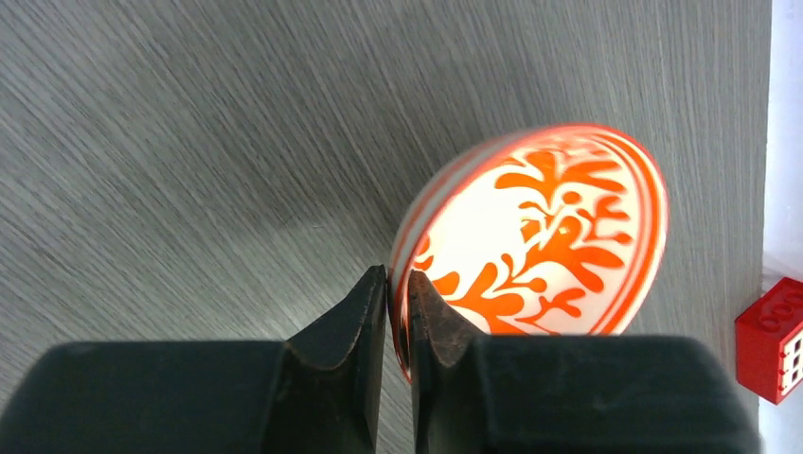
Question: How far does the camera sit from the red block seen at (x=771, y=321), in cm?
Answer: 34

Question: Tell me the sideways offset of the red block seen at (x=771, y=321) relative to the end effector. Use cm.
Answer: 31 to the right

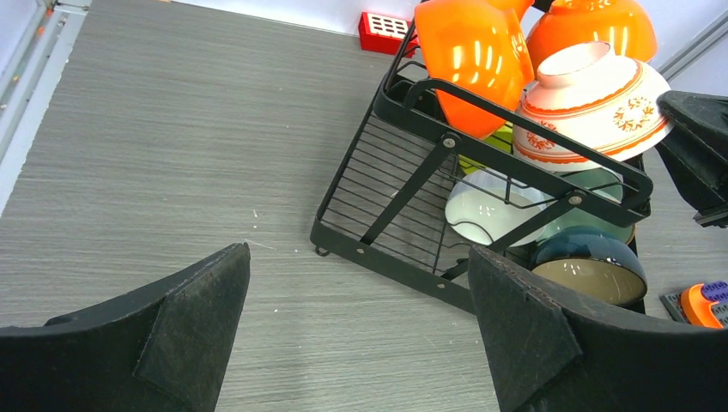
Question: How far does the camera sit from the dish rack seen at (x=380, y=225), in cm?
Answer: 35

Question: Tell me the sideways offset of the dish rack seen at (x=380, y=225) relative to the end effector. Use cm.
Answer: 2 to the right

